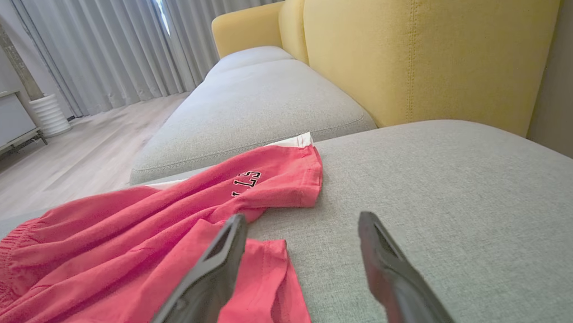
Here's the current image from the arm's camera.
Of the yellow backrest @ (416, 43) and pixel (262, 54), the one in front from the camera's view is the yellow backrest @ (416, 43).
Weighing pixel (15, 102) against pixel (63, 27) for camera distance, the nearer is pixel (15, 102).
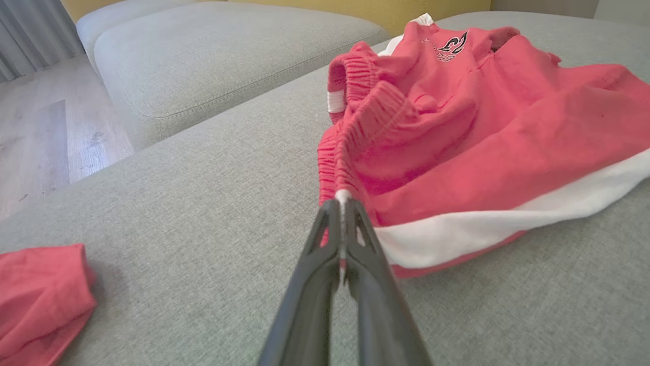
Of the garment @ (497, 136) and pixel (487, 297), the one in front from the camera's view is pixel (487, 297).
Weighing pixel (186, 46) against pixel (58, 88) for camera distance, the nearer is pixel (186, 46).
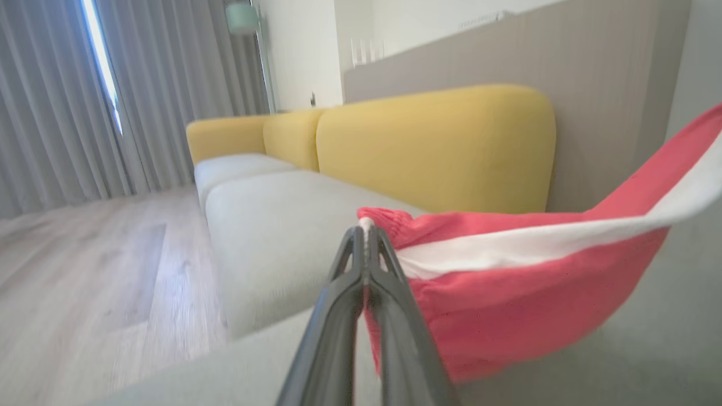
Of pixel (109, 218) and pixel (226, 365), the one in front from the camera's view is pixel (226, 365).
Weighing pixel (301, 39) against pixel (65, 149) for camera distance, the nearer is pixel (301, 39).
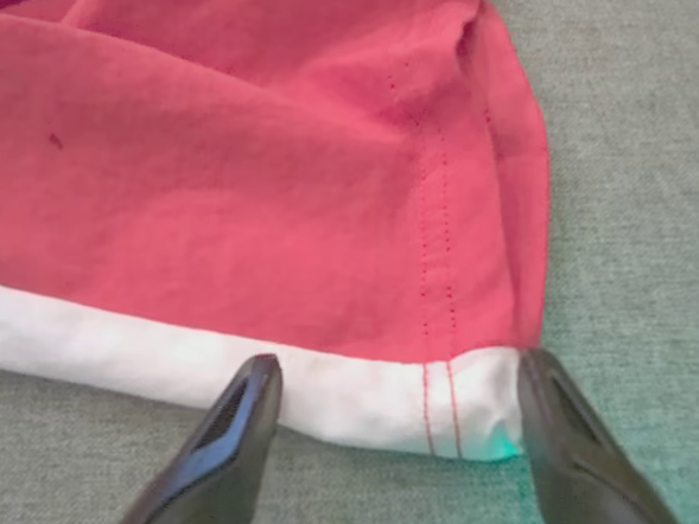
Of pixel (553, 486) and the garment @ (164, 147), the one in front from the camera's view is pixel (553, 486).
Weighing pixel (634, 26) against pixel (630, 376) for camera distance, the nearer is pixel (630, 376).
